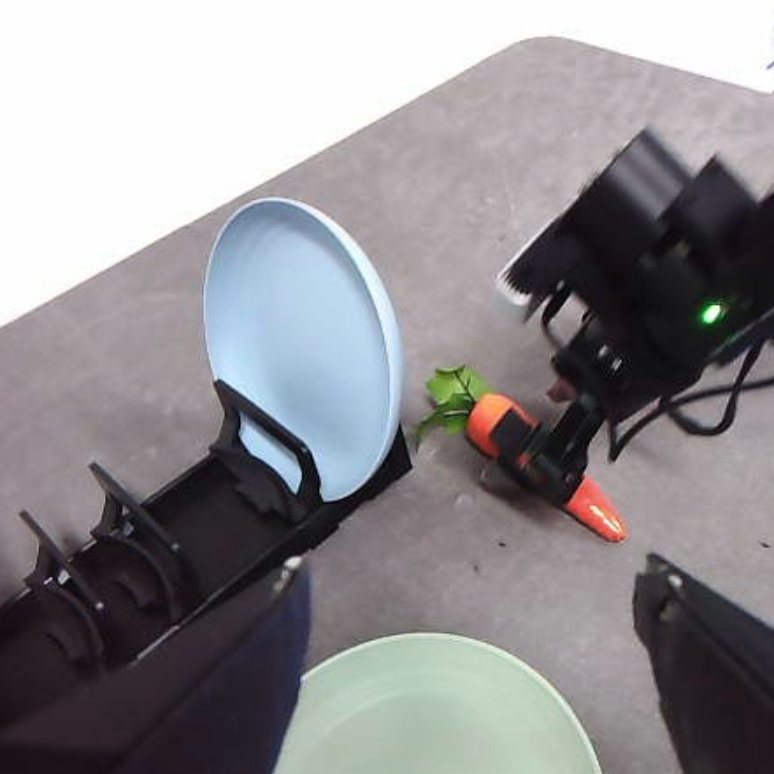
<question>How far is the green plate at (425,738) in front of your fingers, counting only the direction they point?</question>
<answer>236 mm</answer>
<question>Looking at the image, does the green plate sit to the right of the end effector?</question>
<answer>no</answer>
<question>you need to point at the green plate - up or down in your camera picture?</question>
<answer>down</answer>
